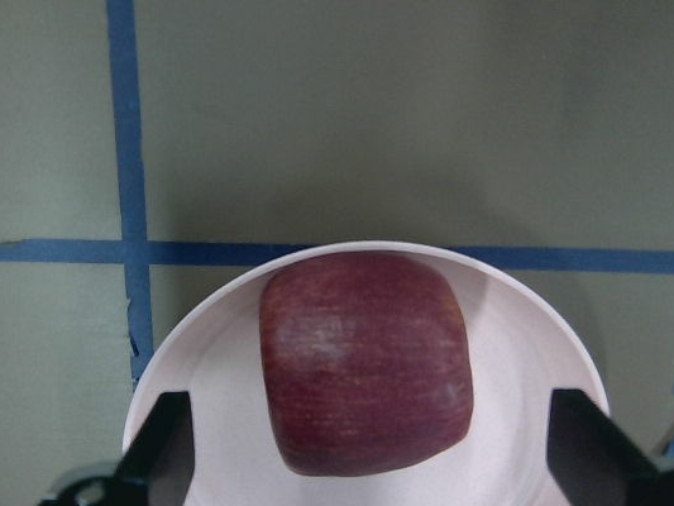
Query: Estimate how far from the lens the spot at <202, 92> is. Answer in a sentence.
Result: The spot at <202, 92> lies at roughly 21.8 centimetres from the camera.
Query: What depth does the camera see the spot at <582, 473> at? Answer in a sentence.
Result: The spot at <582, 473> is at a depth of 12.5 centimetres.
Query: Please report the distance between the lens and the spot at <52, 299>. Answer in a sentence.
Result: The estimated depth of the spot at <52, 299> from the camera is 23.9 centimetres.
